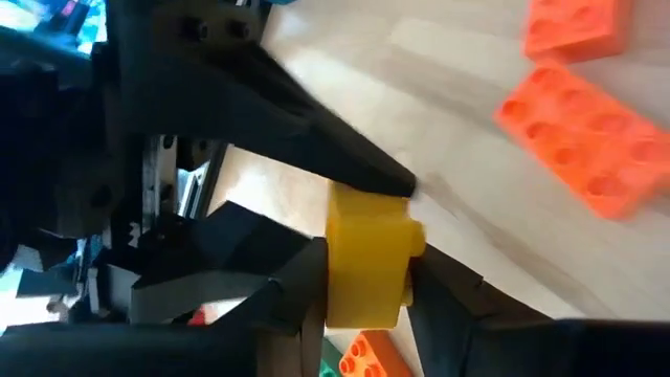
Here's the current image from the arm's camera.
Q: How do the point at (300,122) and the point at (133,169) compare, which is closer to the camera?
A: point at (300,122)
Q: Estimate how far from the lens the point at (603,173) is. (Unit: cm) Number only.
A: 11.8
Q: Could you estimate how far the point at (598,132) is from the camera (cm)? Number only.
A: 12.1
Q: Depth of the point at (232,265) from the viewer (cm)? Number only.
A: 11.4
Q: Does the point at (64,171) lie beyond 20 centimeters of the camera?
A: No
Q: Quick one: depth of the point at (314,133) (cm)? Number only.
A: 8.7
